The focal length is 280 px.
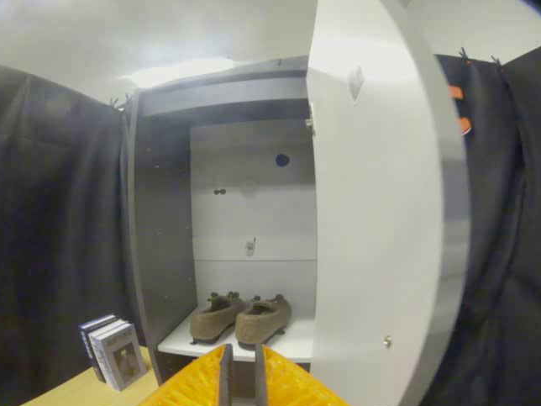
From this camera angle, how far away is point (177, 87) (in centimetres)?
54.5

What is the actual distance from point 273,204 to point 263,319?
35.6 centimetres

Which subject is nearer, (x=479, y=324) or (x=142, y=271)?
(x=142, y=271)

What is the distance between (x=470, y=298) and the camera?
73.4cm

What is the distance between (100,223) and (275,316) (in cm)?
91.4

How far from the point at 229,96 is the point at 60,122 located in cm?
85.9

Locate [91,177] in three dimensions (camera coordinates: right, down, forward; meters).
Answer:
(-0.775, -0.155, 1.029)

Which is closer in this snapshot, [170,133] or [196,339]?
[196,339]

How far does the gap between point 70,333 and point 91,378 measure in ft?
0.749

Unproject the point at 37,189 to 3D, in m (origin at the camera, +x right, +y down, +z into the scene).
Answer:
(-0.844, -0.097, 0.744)

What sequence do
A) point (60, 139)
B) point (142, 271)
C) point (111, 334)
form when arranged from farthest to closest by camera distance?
1. point (60, 139)
2. point (111, 334)
3. point (142, 271)

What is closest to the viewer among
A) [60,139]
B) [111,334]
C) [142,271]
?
[142,271]

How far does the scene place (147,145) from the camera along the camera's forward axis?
21.60 inches

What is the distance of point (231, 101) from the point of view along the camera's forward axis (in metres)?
0.534

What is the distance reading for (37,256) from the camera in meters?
0.698

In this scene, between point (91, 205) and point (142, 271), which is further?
point (91, 205)

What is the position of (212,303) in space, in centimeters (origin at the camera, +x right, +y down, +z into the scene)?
(-13.9, 27.8, 61.5)

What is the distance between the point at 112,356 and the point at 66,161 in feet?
2.861

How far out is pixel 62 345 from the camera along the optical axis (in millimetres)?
672

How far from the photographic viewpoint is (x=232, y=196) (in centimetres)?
76.3

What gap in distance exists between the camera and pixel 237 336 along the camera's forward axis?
0.503m

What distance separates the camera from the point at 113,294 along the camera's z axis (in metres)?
1.014

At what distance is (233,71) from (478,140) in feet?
2.698
